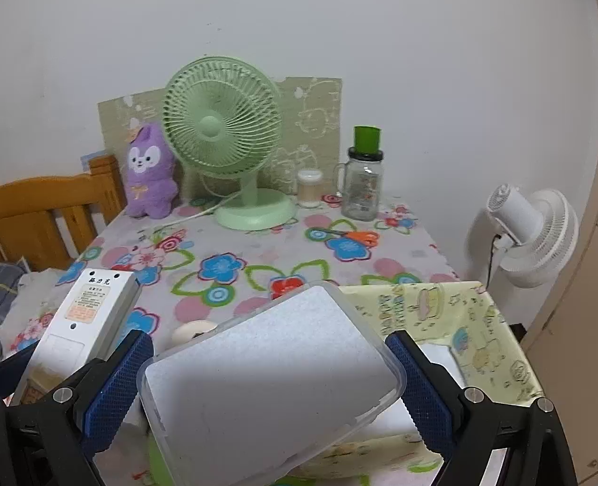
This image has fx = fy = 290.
Question: I need the depth offset of point (431,231) relative to point (413,27), please. Use m. Reply in plain English.
Answer: It's 0.292 meters farther away.

Question: Which has the lower depth value, the yellow patterned storage bin at (450,306) or point (206,4)? Reply in plain English.
Answer: Closer: the yellow patterned storage bin at (450,306)

Question: Distance of point (248,164) from the lens? Use m. Reply in plain English.
Answer: Somewhere near 0.475 meters.

